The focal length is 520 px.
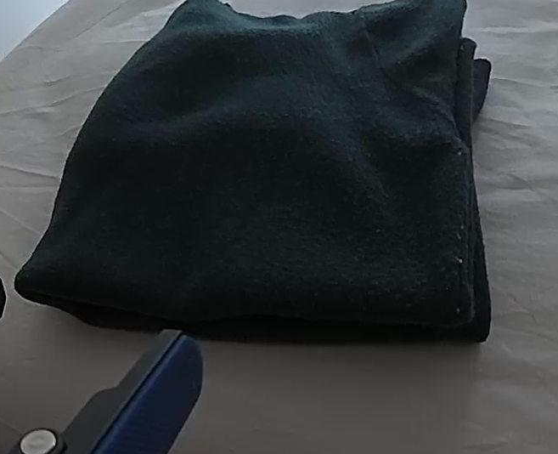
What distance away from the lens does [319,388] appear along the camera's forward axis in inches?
7.62

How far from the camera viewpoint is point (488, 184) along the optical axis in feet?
0.816

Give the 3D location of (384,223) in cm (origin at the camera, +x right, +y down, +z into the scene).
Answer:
(4.2, -0.1, 20.4)

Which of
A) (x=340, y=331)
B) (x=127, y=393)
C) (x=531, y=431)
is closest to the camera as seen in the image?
(x=127, y=393)

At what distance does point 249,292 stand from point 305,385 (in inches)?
1.65

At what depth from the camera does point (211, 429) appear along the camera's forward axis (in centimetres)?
19.2

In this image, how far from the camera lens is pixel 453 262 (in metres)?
0.188

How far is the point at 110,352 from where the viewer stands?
0.225 meters

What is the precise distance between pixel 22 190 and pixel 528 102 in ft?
1.087

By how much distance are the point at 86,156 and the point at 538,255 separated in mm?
223

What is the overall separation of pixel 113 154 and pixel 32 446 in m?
0.186

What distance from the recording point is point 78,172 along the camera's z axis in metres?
0.252

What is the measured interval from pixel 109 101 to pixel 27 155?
12.3 cm

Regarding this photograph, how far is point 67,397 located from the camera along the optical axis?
0.693ft

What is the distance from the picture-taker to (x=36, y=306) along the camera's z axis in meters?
0.249

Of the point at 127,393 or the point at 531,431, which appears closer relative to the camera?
the point at 127,393

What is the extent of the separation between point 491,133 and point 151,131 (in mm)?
186

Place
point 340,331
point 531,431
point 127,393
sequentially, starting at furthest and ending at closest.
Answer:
point 340,331, point 531,431, point 127,393

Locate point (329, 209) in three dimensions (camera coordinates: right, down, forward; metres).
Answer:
(0.021, -0.007, 0.213)

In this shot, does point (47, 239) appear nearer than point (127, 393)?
No

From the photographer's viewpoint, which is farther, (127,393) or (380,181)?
(380,181)

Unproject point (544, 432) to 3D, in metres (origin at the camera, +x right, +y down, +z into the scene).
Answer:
(0.089, 0.076, 0.157)

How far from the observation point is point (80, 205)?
0.246 meters
